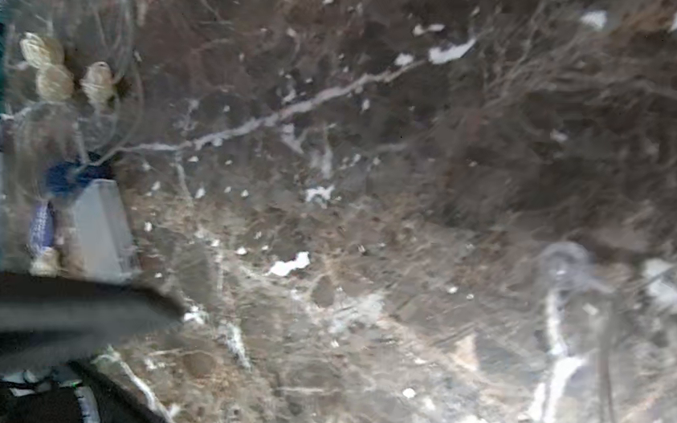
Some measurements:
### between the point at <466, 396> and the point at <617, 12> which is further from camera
The point at <466, 396>.

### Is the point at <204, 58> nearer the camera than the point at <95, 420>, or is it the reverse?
The point at <204, 58>.

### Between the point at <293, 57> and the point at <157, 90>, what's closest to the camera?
The point at <293, 57>.

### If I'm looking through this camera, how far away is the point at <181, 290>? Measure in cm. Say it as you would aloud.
Thirty-eight centimetres.

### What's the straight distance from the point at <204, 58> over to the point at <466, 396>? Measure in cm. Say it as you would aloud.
Twenty-five centimetres.

